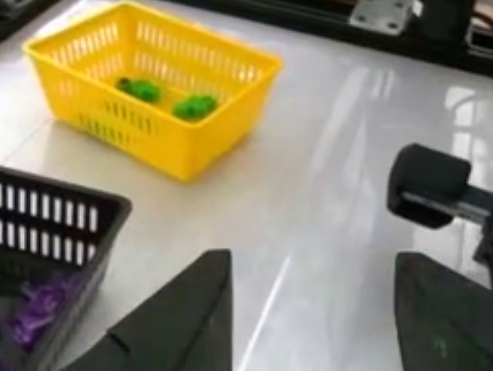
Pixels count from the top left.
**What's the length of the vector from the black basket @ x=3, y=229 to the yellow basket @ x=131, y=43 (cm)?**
~21.7 cm

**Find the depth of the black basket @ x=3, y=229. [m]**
~0.365 m

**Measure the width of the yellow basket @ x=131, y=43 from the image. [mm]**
~164 mm

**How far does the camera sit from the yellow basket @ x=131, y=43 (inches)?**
~21.0 in

